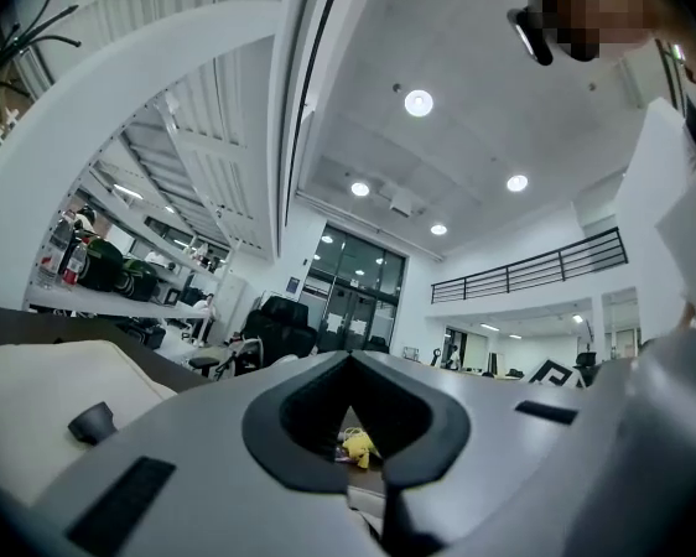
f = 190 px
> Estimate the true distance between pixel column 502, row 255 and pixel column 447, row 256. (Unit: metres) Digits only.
2.32
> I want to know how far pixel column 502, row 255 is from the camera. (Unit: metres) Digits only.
4.63
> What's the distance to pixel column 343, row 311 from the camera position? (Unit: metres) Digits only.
6.08
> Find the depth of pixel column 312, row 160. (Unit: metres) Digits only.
5.14
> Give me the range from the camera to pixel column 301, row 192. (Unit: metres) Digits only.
5.65
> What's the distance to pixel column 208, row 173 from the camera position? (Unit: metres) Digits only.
2.30
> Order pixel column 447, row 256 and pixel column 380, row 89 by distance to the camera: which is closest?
pixel column 380, row 89
